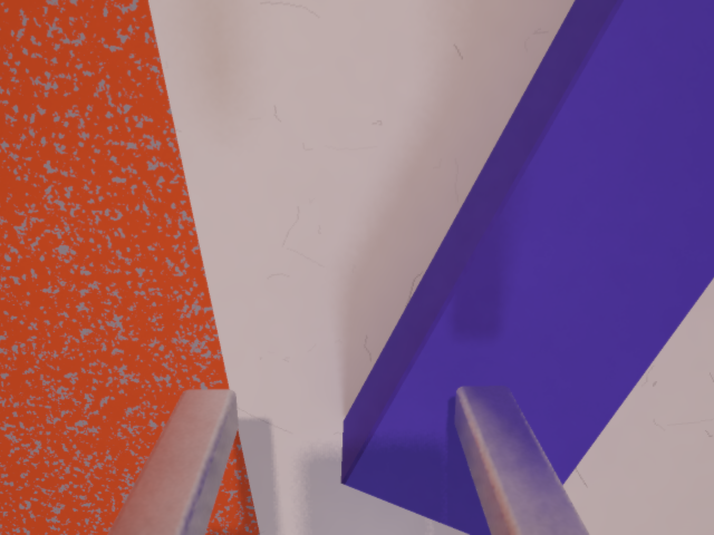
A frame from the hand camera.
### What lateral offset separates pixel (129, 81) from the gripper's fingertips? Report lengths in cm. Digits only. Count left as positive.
+5.5

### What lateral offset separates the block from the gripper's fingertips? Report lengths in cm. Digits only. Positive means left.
-5.3

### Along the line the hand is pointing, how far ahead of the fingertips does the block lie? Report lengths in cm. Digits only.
0.9

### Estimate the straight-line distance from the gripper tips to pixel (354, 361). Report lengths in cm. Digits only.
4.1

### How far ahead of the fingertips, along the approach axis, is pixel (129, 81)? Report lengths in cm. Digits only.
4.1

